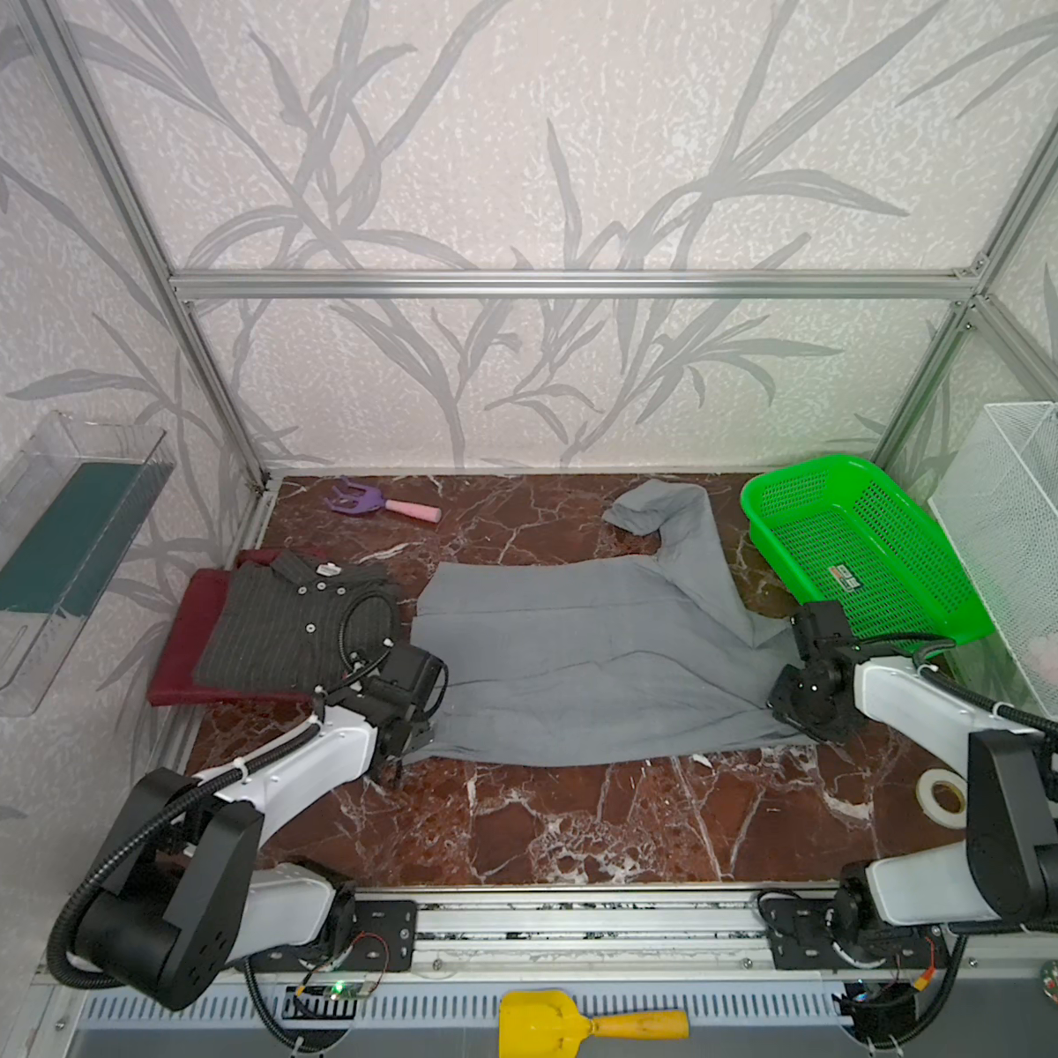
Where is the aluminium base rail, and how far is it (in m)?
(592, 932), 0.772 m
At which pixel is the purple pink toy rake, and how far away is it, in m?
(373, 502), 1.205 m
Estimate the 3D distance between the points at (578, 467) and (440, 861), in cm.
74.6
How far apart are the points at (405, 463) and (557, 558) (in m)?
0.39
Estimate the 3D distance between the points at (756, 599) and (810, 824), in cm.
35.1
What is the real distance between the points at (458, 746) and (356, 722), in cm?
28.8
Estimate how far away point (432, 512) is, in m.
1.17
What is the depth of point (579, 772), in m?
0.89
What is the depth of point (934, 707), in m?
0.56
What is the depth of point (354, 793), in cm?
86.6
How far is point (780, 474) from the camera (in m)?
1.13
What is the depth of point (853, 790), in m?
0.87
